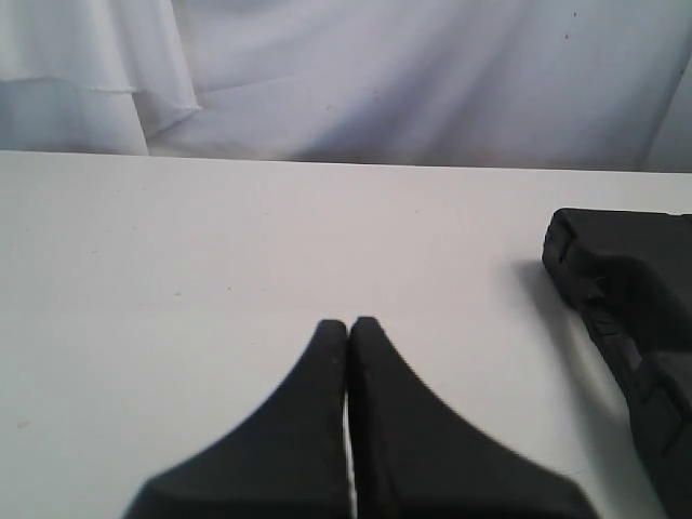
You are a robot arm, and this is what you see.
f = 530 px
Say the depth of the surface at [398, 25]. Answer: 76 centimetres.
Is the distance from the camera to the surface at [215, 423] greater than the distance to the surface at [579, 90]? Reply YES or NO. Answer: NO.
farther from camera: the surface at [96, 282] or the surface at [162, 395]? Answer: The surface at [96, 282].
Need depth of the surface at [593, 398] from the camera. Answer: 36 centimetres.
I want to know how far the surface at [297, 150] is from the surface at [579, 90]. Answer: 44 centimetres.
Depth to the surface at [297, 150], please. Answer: 85 centimetres.
